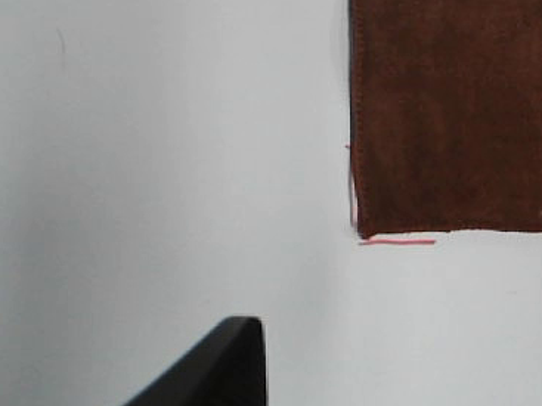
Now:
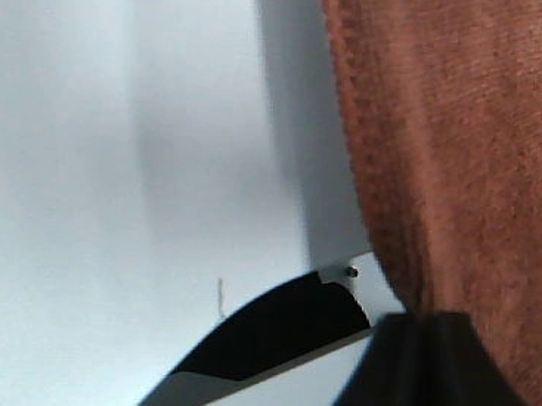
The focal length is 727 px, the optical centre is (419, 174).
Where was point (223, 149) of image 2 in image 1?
out of view
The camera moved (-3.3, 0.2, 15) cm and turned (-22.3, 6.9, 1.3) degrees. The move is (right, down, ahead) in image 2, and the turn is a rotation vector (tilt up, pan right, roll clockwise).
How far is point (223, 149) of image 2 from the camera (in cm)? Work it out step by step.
Match in image 1: out of view, so can't triangulate
Estimated depth ≈ 14.5 cm
